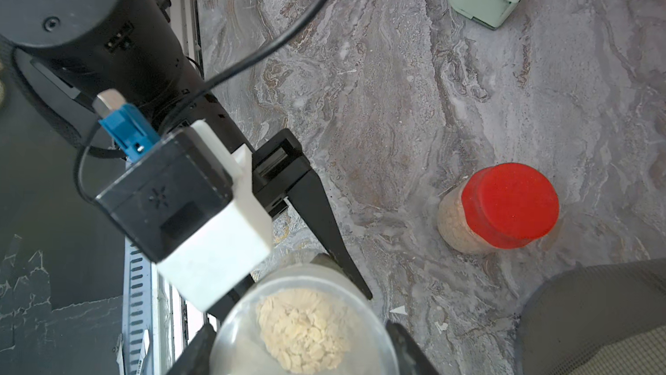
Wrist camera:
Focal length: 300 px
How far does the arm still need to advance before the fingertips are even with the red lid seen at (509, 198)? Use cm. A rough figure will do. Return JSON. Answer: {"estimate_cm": 16}
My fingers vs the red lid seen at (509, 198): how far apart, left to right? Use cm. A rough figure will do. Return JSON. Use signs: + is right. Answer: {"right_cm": 18}
